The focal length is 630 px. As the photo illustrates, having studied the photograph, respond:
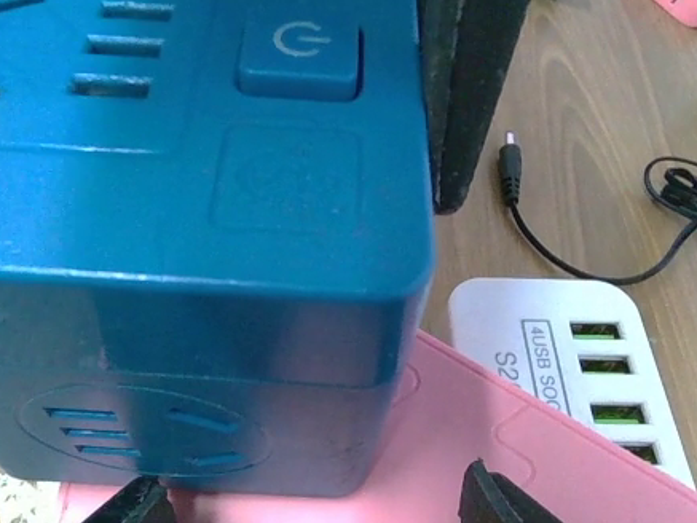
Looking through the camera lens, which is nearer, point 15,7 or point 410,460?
point 15,7

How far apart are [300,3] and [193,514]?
0.077m

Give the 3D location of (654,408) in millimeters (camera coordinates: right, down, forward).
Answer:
(79, 38, 162)

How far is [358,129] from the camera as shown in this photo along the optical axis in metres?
0.061

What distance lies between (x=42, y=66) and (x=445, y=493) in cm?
8.3

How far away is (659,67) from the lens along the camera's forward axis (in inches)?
13.43

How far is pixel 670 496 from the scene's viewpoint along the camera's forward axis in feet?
0.320

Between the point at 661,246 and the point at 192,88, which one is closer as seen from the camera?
the point at 192,88

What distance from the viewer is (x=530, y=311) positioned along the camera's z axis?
0.197m

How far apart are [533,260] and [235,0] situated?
17.1 cm

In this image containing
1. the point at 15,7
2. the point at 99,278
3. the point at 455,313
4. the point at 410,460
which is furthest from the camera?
the point at 455,313

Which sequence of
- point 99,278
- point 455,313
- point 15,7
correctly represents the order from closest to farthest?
point 99,278, point 15,7, point 455,313

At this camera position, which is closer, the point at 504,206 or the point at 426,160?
the point at 426,160

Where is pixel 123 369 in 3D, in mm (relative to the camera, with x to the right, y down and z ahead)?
(-22, 11, 60)

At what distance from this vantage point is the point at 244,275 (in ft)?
0.163

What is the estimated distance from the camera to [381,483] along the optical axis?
10.1cm

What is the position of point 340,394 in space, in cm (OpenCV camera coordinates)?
(-0.1, 1.4, 6.5)

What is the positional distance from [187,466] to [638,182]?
0.800 ft

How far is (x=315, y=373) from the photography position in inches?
2.39

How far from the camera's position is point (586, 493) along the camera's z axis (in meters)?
0.099

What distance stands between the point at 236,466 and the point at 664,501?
67 mm

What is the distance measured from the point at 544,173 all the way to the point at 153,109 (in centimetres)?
21.7

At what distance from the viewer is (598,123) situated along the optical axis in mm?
288
